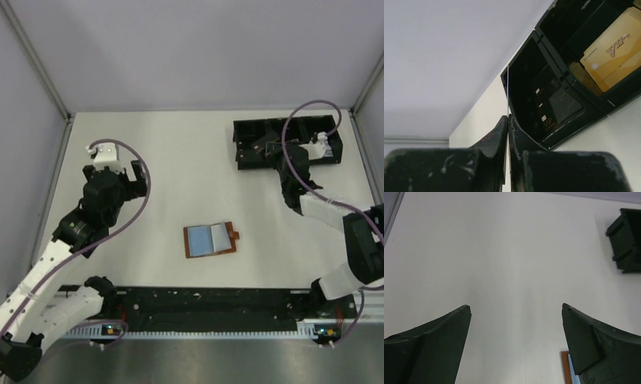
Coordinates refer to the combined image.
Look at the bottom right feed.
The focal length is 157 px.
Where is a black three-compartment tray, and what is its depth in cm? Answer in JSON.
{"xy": [627, 240], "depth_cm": 42.2}
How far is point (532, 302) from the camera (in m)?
0.399
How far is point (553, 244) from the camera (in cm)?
46.7
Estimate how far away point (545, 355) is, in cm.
36.0
